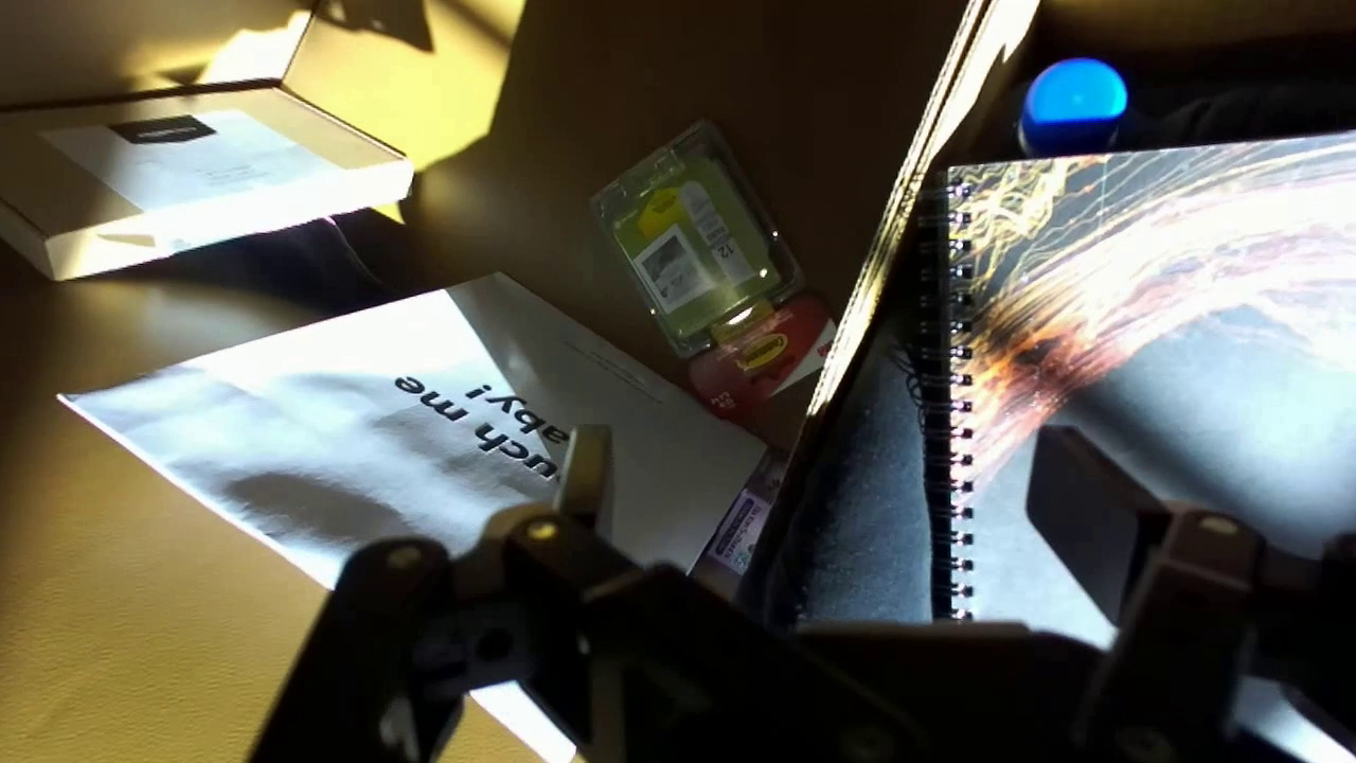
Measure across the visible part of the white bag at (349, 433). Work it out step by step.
True size ≈ 32.0 cm
Edges: (125, 445), (711, 415)
Apparent size = √((711 − 125)² + (445 − 415)²) = 587 px
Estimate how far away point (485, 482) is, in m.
0.355
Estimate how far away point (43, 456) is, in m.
0.310
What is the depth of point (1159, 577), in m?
0.097
